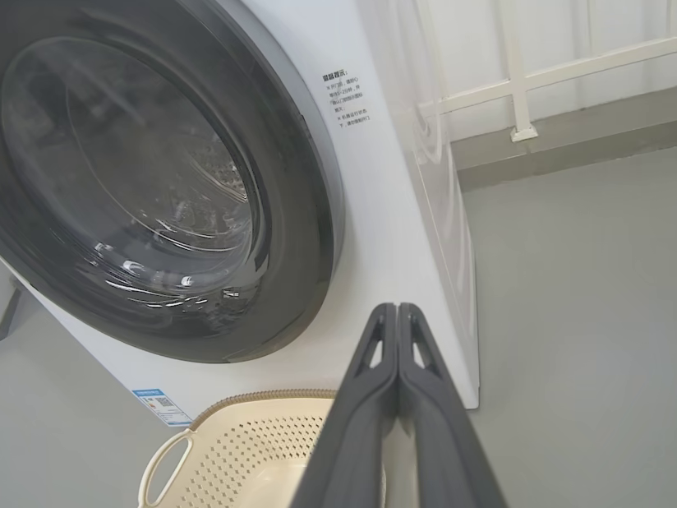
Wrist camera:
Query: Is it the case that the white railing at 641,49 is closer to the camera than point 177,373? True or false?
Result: false
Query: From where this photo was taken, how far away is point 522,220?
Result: 97.7 cm
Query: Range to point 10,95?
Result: 47.0 cm
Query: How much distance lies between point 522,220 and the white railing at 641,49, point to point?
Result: 57.4 cm
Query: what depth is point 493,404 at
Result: 57.4 cm
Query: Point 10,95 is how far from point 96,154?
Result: 9.5 cm
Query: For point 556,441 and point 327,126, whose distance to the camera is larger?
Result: point 556,441
